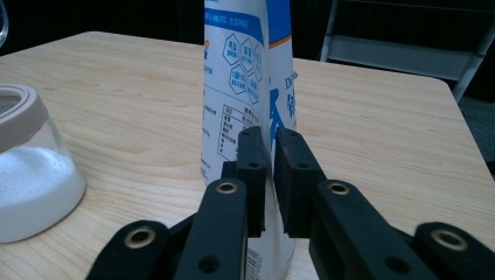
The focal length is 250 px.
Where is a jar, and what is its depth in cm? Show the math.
Pixel: (42, 179)
Edges: (42, 102), (42, 230)
Apparent size = 230 - 102 = 128 px
Physical size ≈ 9.6 cm
Distance = focal length * physical size / apparent size = 250 * 9.6 / 128 = 18.8 cm
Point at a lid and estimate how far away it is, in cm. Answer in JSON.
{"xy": [22, 109], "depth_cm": 16.0}
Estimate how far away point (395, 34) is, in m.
1.35
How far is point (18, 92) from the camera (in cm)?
18.2
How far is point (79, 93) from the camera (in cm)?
37.7
